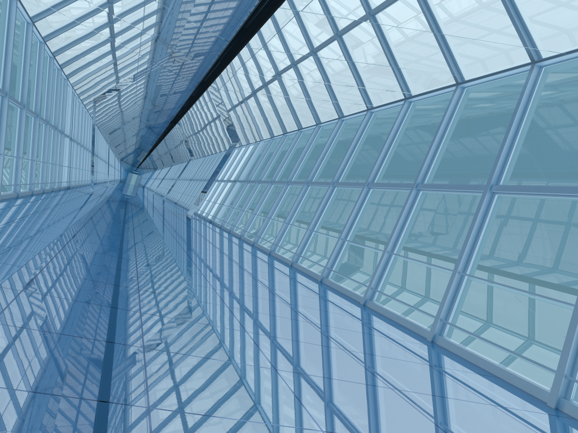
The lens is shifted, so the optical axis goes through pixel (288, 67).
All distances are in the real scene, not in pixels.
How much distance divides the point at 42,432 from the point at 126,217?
1287cm

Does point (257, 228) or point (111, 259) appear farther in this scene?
point (257, 228)

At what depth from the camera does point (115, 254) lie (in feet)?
23.2

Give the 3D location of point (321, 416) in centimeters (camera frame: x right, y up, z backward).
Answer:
(20, -216, -296)

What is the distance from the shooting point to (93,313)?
393 cm

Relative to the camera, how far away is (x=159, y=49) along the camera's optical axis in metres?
10.1

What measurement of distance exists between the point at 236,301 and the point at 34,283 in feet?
7.88

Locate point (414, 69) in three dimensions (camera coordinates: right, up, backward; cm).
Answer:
(231, -3, -884)

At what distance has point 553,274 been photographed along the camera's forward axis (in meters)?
44.6

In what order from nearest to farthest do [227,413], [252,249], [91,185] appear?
[227,413] < [252,249] < [91,185]

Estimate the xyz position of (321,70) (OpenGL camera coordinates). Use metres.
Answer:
(0.63, -0.05, -9.22)

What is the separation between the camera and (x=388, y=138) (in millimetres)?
11291

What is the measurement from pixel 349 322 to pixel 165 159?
164 feet

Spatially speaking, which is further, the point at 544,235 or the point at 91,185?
the point at 544,235

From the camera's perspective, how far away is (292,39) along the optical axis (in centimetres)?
735

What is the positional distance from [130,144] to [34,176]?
2801cm

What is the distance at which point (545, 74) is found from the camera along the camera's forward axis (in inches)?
1982

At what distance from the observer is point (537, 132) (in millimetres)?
48132

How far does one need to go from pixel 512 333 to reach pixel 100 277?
4736 cm

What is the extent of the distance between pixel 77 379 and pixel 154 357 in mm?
723

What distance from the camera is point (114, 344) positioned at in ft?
10.9

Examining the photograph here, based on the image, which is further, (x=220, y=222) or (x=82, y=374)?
(x=220, y=222)

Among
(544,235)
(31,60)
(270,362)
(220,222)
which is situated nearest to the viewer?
(270,362)
